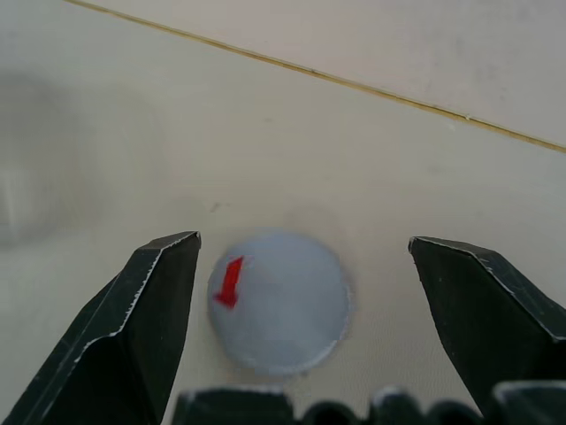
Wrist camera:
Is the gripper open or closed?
It is open.
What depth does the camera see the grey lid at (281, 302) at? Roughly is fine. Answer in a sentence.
Its depth is about 125mm.
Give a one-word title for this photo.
Reaching
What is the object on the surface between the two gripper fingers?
It is a round, pale grey disc that looks like a lid, with a red arrow on it.
